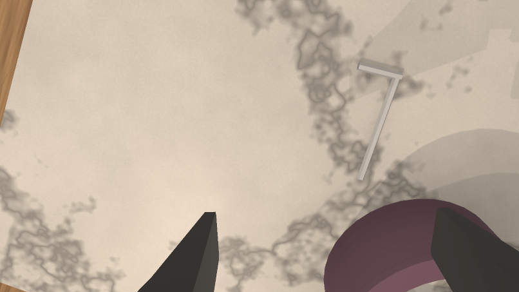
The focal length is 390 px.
Which side would I find the hex key on relative to my fingers, left or right?

right

Estimate the distance from the fingertips to the spot at pixel (x=18, y=104). Answer in inches. A rough figure will do. Just the number.

6

fingers -> the spot at pixel (x=358, y=33): lateral, vertical, depth, in inches? A rough figure will do.

1 right; 2 up; 3 forward

Identify whether the roll of tape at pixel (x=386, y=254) is left or right of the gripper in the image.

right

What's the distance from my viewpoint to the hex key, in inches? A rough figure will do. Just the number.

7

